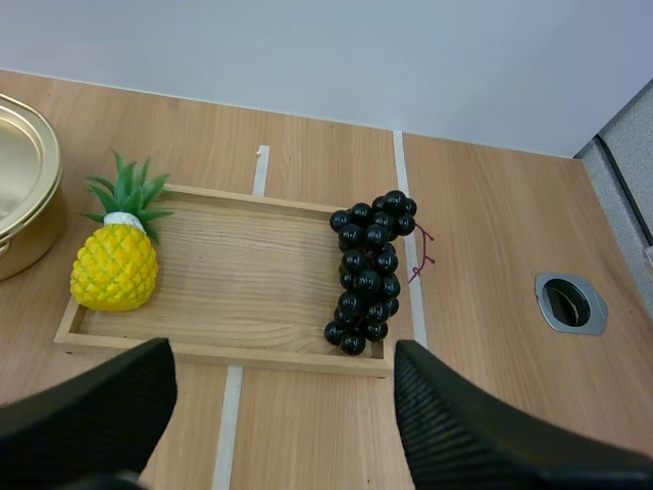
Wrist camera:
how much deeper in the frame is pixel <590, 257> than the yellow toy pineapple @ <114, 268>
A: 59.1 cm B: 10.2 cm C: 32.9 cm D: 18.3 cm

D

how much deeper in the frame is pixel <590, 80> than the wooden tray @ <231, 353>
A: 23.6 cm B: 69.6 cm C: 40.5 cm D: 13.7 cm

D

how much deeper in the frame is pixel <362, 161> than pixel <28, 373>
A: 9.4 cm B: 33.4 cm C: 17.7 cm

C

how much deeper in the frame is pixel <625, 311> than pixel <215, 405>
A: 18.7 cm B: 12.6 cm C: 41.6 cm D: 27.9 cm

B

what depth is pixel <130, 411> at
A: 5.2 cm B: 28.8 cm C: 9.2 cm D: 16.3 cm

C

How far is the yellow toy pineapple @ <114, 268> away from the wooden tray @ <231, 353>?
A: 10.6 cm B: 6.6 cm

A

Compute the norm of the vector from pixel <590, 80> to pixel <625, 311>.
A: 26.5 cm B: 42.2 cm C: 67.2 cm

A

